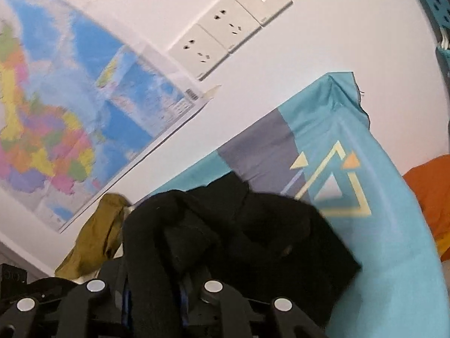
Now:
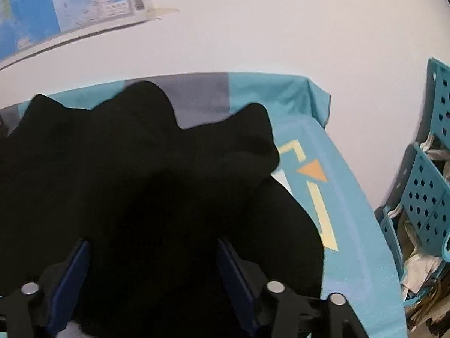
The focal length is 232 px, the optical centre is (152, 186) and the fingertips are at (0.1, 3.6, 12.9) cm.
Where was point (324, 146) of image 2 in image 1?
[354, 132]
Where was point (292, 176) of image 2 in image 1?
[339, 175]
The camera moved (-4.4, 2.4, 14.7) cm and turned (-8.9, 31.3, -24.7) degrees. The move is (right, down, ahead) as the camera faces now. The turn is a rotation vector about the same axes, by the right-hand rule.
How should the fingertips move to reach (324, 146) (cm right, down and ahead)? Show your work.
Match in image 1: (354, 132)
Lens distortion: too large to triangulate
Depth ≈ 21.5 cm
Right of the camera ≈ 20.4 cm
Down from the camera ≈ -4.8 cm
From the fingertips = (right, down, depth) − fingertips = (20.4, -4.8, 21.5) − (0.1, 3.6, 12.9) = (20.3, -8.4, 8.6) cm
Between the fingers? no
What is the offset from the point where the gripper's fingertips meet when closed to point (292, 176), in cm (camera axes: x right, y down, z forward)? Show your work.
Match in image 1: (339, 175)
Lens distortion: too large to triangulate
Depth ≈ 19.5 cm
Right of the camera ≈ 13.6 cm
Down from the camera ≈ -1.0 cm
From the fingertips = (right, down, depth) − fingertips = (13.6, -1.0, 19.5) − (0.1, 3.6, 12.9) = (13.5, -4.6, 6.6) cm
Between the fingers? no
